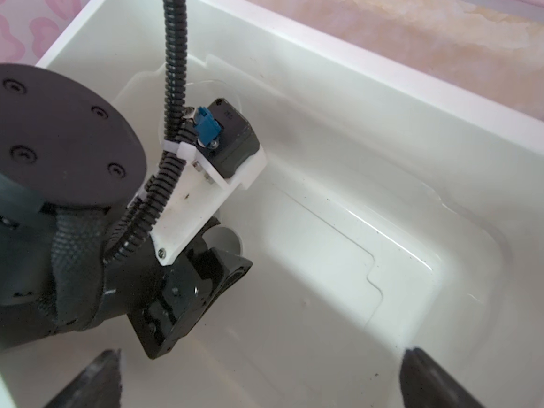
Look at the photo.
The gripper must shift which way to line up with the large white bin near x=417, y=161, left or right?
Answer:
Easy: right.
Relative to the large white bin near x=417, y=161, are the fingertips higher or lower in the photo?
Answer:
The fingertips are lower in the photo.
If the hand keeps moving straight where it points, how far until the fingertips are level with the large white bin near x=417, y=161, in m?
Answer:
0.099 meters ahead.
